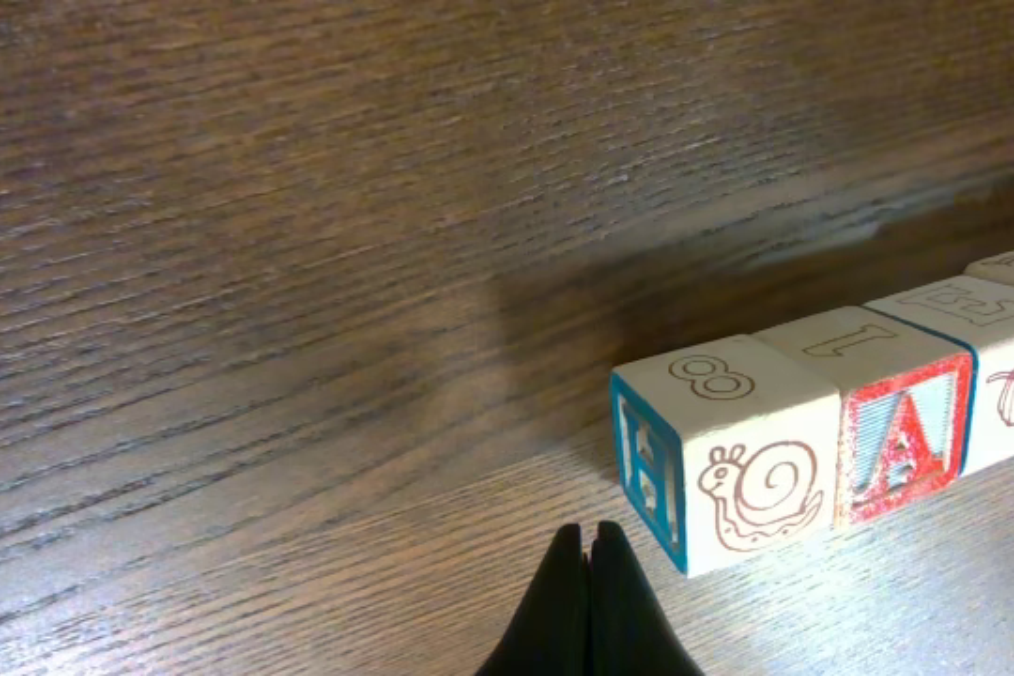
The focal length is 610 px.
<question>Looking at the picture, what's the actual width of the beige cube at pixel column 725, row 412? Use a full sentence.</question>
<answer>The real-world width of the beige cube at pixel column 725, row 412 is close to 0.042 m.</answer>
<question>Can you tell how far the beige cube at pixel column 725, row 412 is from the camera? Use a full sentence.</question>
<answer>The estimated depth of the beige cube at pixel column 725, row 412 from the camera is 0.099 m.</answer>
